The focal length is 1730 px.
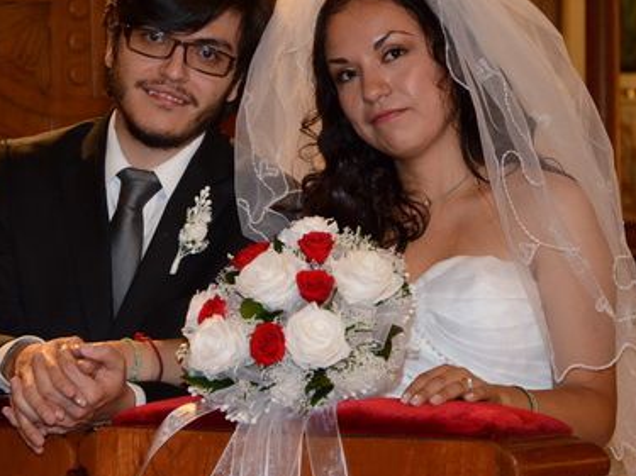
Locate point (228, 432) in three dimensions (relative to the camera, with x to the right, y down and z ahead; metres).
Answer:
(-0.13, 0.28, 2.52)

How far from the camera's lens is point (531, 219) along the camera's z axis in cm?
326

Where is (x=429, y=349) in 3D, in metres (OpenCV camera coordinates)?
(0.22, 0.22, 3.37)

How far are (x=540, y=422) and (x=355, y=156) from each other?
142 centimetres

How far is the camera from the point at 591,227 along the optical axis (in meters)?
3.24

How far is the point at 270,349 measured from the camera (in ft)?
8.51

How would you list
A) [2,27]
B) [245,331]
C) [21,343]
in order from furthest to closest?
[2,27] → [21,343] → [245,331]

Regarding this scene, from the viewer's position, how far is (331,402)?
101 inches

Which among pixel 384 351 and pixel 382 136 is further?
pixel 382 136

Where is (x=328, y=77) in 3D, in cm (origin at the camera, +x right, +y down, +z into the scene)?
(2, -34, 362)

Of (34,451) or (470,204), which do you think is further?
(470,204)

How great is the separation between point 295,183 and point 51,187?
0.53 meters

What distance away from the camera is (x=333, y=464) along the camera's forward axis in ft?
7.80

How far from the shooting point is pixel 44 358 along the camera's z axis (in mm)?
3063

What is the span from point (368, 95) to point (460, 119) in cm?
24

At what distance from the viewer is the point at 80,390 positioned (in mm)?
3001

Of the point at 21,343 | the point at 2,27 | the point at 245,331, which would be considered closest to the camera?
the point at 245,331

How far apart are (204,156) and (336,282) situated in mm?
1136

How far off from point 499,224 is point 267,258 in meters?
0.85

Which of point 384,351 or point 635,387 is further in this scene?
point 635,387

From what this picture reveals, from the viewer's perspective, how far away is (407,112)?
3.42 meters

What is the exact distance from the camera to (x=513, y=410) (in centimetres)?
241

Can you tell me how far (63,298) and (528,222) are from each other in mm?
1015
